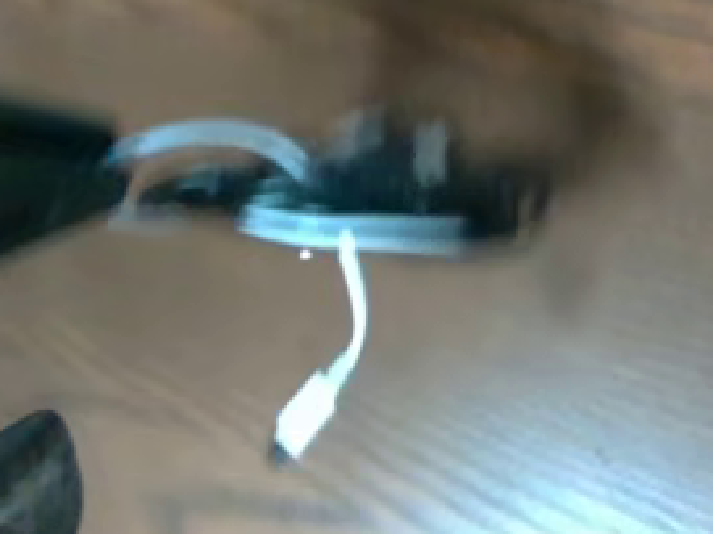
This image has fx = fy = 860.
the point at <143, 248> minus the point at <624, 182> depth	5.0 in
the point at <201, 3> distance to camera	16.2 in
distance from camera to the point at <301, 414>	14.0 in
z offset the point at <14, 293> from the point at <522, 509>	6.5 in
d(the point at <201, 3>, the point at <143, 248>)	4.7 in
